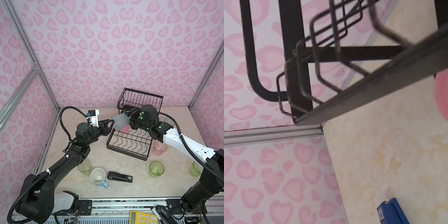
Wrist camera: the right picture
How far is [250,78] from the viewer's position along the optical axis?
0.555ft

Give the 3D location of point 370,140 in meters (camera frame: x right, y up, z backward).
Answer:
(0.075, -0.062, -0.528)

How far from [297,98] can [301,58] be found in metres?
0.028

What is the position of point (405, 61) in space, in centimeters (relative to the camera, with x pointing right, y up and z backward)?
(2.0, 1.4, -7.5)

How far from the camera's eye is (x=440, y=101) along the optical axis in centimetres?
21.0

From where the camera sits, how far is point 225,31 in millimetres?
433

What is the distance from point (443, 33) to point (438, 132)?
1.107 feet

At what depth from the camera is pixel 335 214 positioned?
720 mm

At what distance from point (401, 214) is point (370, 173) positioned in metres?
0.120

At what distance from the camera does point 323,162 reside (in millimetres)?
793

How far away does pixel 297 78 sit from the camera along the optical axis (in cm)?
18.0

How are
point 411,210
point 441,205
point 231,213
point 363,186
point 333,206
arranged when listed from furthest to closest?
point 333,206, point 231,213, point 363,186, point 411,210, point 441,205

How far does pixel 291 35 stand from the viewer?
189 millimetres

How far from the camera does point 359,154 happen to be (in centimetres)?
57.2

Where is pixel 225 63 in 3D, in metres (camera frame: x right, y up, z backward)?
(-0.227, 0.090, -0.489)

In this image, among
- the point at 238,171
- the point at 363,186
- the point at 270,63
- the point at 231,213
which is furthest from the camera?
the point at 238,171

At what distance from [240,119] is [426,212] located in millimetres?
516

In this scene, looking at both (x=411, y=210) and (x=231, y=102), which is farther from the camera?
(x=231, y=102)

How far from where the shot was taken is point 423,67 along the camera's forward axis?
0.077 m

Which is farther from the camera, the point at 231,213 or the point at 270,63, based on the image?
the point at 231,213

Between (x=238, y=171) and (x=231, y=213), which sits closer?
(x=231, y=213)

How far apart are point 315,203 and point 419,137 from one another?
17.13 inches

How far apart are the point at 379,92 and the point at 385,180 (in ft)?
1.369
